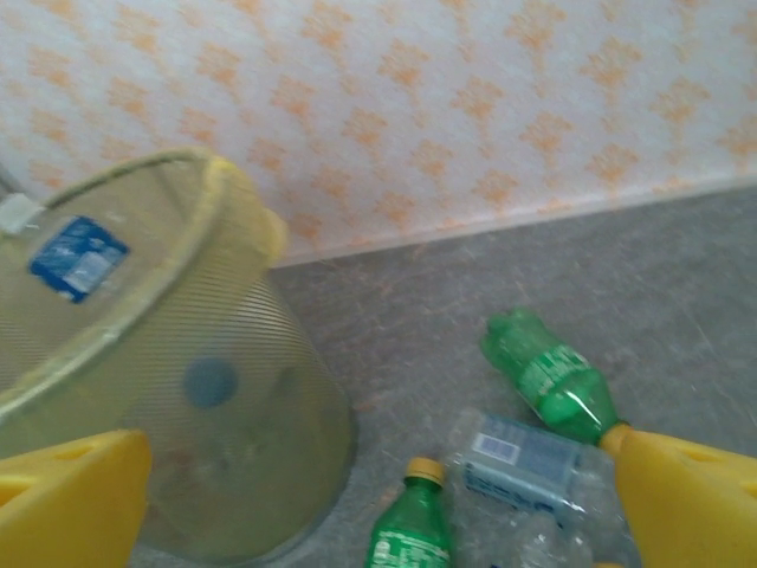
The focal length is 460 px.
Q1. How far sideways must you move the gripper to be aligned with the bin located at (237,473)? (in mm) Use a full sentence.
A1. Measured sideways from the fingers, the position of the bin located at (237,473) is 102 mm left.

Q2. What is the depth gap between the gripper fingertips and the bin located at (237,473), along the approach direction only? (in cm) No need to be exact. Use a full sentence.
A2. Measured along the approach axis, the fingertips are short of the bin located at (237,473) by 16 cm.

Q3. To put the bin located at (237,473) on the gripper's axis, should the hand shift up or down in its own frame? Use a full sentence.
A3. To aim directly at the bin located at (237,473), the end effector must shift, in its own frame, down.

